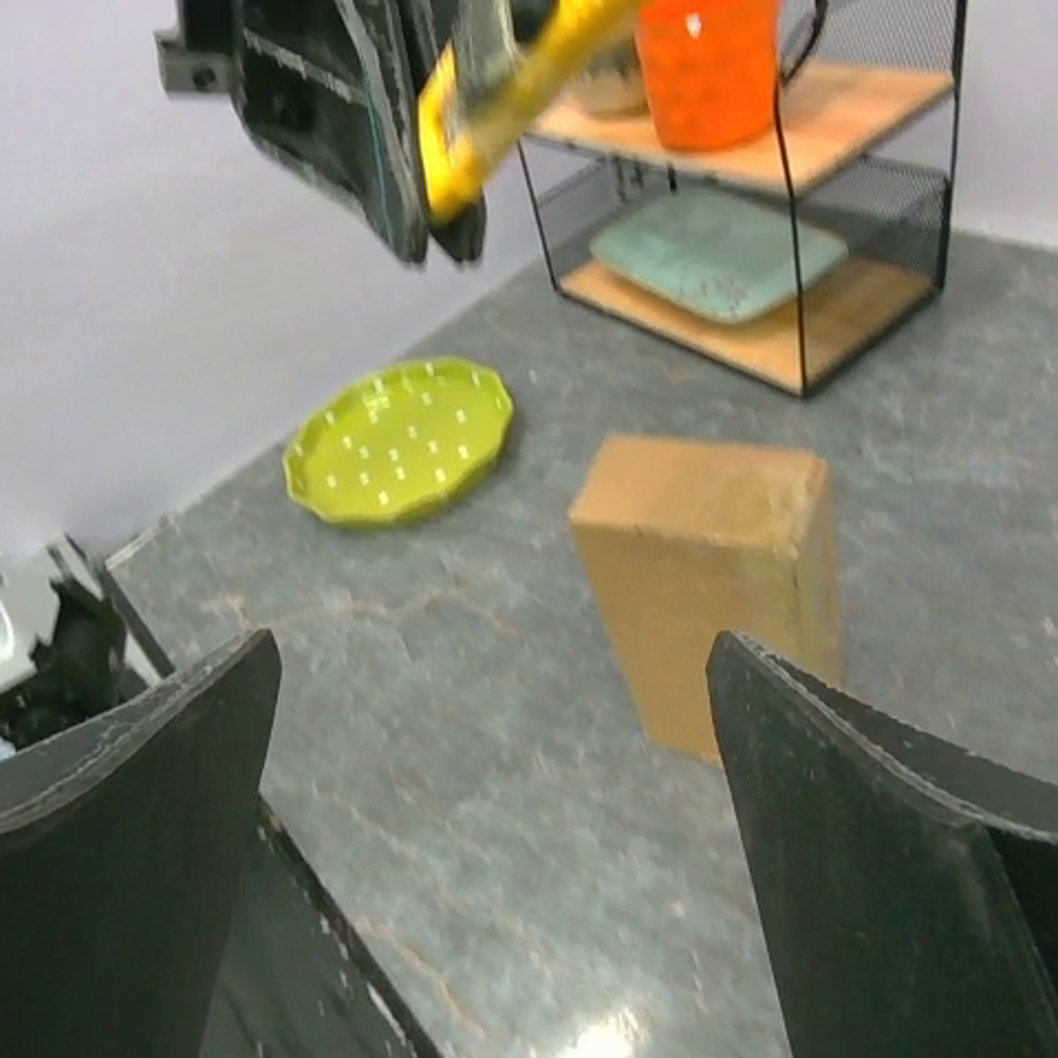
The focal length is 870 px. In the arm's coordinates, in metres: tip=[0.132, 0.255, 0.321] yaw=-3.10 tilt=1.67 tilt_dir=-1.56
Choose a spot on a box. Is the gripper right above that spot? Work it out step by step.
Box: at (706, 538)
Spot straight below the gripper: below the image
Gap right in the image ≈ 0.046 m
Gap up in the image ≈ 0.139 m
Image right, in the arm's axes = (cos(yaw), sin(yaw)) = (cos(-3.10), sin(-3.10)) = (-0.999, -0.042)
Image up, in the arm's axes = (-sin(yaw), cos(yaw)) = (0.042, -0.999)
Move = gap right · image right + gap up · image up = 0.046 · (-0.999, -0.042) + 0.139 · (0.042, -0.999) = (-0.040, -0.141) m
New position = tip + move = (0.132, 0.255) + (-0.040, -0.141) = (0.092, 0.114) m
Length of the move = √((-0.040)² + (-0.141)²) = 0.147 m
Lined up (within 0.02 m)? 0.147 ≥ 0.02, so no
